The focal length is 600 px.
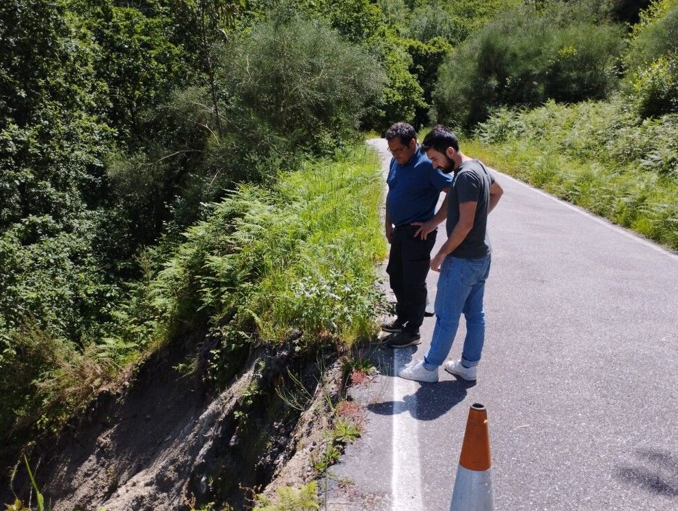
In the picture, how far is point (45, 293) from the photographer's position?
12520mm

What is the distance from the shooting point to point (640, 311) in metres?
7.04

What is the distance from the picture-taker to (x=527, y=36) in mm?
35967

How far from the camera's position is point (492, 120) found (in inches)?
1177

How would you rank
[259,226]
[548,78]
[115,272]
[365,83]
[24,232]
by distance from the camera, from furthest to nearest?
[548,78] > [365,83] > [115,272] > [24,232] > [259,226]

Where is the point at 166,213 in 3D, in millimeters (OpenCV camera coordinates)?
(-5817, -1409, 20214)

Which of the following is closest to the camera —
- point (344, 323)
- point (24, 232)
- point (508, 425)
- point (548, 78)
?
point (508, 425)

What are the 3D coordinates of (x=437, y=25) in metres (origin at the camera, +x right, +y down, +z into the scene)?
(10.23, -23.98, 62.62)

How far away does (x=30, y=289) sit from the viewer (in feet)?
40.6

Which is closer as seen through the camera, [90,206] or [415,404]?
[415,404]

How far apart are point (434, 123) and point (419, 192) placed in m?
39.4

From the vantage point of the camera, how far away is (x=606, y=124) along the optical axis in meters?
19.8

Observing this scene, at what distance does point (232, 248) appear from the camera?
29.4 feet

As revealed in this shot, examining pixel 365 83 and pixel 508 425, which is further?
pixel 365 83

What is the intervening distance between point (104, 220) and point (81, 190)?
1.84 metres

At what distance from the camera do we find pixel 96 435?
8993 millimetres

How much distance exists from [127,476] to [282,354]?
357 centimetres

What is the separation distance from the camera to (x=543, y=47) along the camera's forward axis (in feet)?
110

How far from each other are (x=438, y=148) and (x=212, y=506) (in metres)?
3.54

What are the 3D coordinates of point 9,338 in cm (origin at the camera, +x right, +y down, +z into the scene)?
(-628, 159, 1143)

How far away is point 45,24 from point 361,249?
35.0 ft

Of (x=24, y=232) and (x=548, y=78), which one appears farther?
(x=548, y=78)

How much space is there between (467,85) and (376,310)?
33.7m
